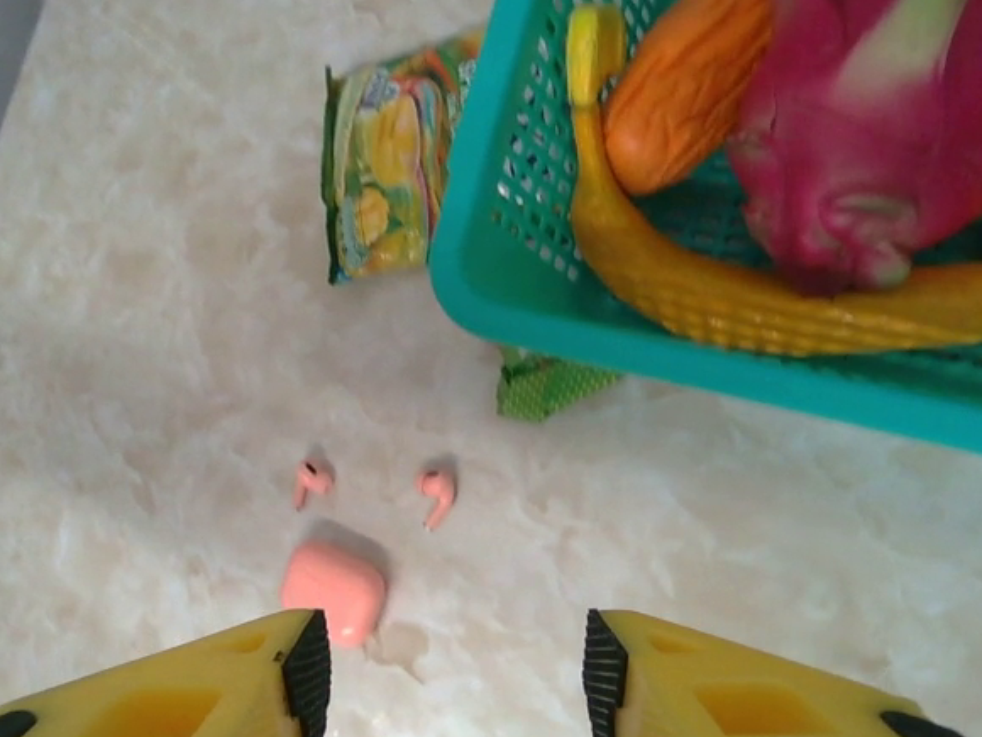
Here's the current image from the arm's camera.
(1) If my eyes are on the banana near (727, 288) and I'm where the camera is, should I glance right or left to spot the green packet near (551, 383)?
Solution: left
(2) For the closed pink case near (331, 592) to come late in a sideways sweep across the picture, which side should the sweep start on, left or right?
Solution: right
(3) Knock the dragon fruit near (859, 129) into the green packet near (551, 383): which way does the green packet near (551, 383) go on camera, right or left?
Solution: left
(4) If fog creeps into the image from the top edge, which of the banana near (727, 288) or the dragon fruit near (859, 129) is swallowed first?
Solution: the dragon fruit
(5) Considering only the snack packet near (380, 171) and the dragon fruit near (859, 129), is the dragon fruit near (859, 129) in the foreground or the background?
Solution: the foreground
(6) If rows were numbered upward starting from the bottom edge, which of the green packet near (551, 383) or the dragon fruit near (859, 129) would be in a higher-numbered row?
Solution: the dragon fruit
